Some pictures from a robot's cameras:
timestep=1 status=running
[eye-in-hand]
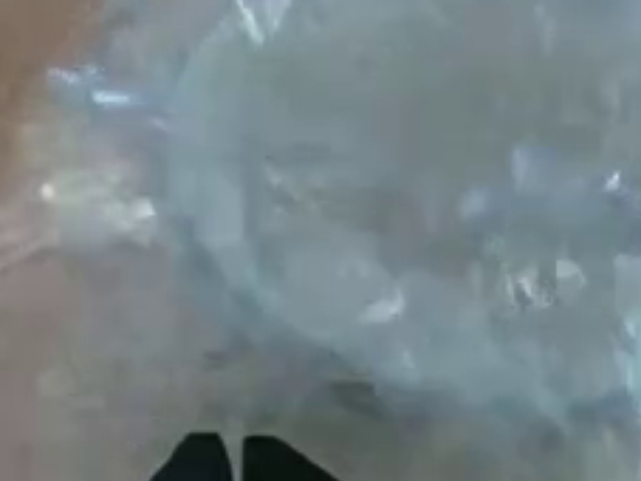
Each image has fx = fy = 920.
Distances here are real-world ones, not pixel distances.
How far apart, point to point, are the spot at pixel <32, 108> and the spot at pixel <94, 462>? 12.4cm
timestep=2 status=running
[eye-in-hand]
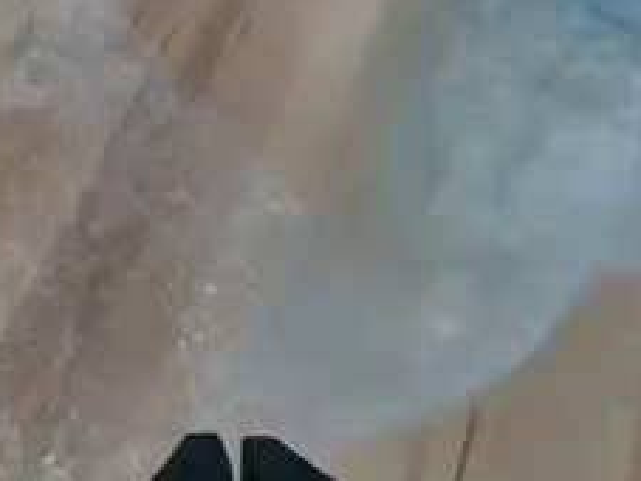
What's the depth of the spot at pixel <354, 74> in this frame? 32.7cm
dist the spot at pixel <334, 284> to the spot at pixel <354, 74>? 8.2cm
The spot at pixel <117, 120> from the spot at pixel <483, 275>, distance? 12.4cm
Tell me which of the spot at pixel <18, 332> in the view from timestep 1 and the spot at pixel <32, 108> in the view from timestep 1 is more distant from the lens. the spot at pixel <32, 108> in the view from timestep 1
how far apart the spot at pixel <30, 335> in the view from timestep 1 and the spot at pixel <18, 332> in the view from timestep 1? 0.3cm
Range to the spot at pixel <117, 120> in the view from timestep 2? 29.1cm
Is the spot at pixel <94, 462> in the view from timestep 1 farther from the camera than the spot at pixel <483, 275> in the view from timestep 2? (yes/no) no
